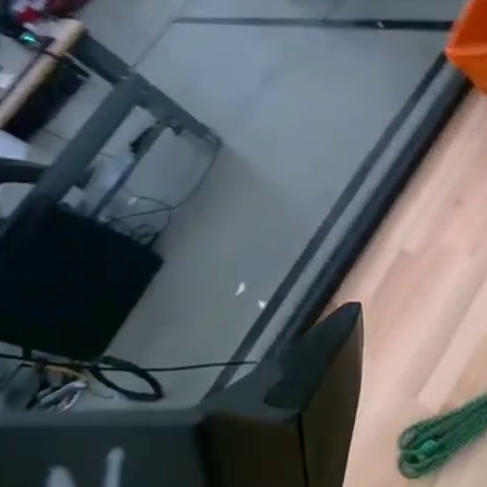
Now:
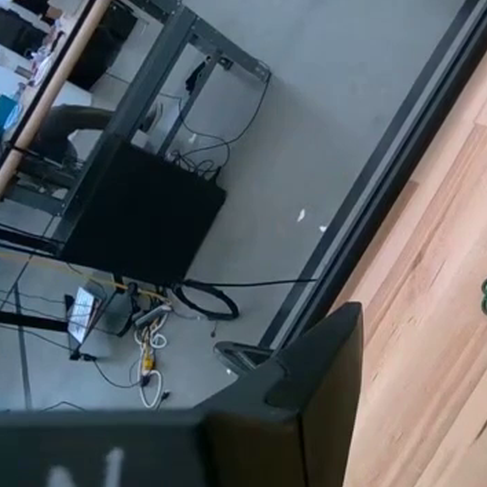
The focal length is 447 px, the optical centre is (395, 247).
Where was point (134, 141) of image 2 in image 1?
[66, 198]
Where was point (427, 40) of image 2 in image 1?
[377, 124]
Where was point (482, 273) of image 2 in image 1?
[400, 422]
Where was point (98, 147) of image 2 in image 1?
[22, 207]
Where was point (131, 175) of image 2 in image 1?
[56, 238]
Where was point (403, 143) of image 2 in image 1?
[327, 264]
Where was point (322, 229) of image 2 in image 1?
[262, 304]
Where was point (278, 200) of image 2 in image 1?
[217, 271]
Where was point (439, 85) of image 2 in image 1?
[367, 207]
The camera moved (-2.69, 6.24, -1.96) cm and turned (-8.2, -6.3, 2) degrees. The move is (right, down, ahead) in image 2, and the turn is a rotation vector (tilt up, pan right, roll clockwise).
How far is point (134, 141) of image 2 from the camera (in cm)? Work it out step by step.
Same point in image 1: (66, 198)
Lens distortion: too large to triangulate
Depth by eye ~ 243.4 cm
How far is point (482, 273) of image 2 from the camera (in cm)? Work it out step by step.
Same point in image 1: (400, 422)
Lens distortion: small
Without the rotation = (400, 422) rotated by (8.2, 6.3, -2) degrees = (453, 352)
Shift in y = 352 - 273 = 79 px
Pixels from centre = 352 - 247 = 105 px
Depth = (focal length * move down - pixels from centre * move ahead) / shift = (447 * 6.24 - 105 * (-1.96)) / 79 = (2789.28 - (-205.8)) / 79 = 2995.08 / 79 = 37.9 cm
